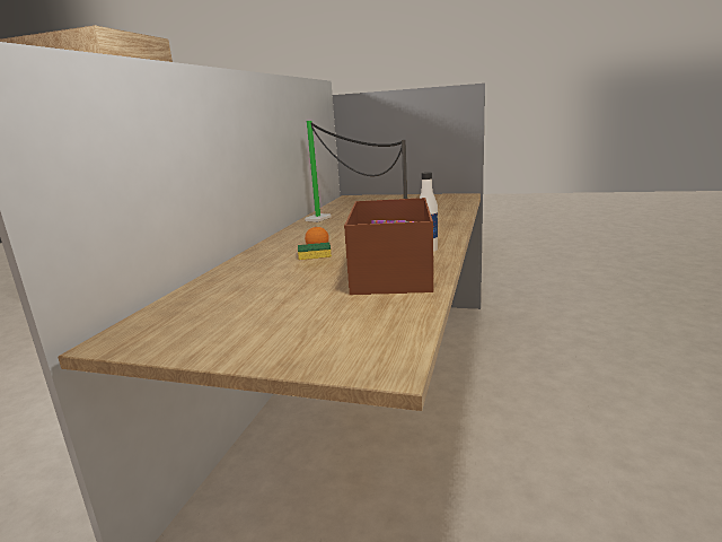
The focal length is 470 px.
<question>Which is the more faraway one, the sponge @ [314, 251] or point [377, 264]?</question>
<answer>the sponge @ [314, 251]</answer>
<question>What's the range from the camera to point [364, 239]?</question>
<answer>around 1.08 m</answer>
<question>Could you tell me how far apart point [405, 194] and the sponge @ [314, 251] really are?</question>
<answer>around 0.47 m</answer>
<question>depth from camera for point [340, 250]</question>
<answer>around 1.50 m</answer>
<question>What's the 3D distance point [340, 250] to point [328, 523]?</question>
<answer>around 0.78 m</answer>
<question>Which object, point [124, 297] or point [405, 194], has more distance to the camera?</question>
<answer>point [405, 194]</answer>
<question>how far away is point [341, 175] from the camera in this shot</question>
<answer>around 2.47 m</answer>
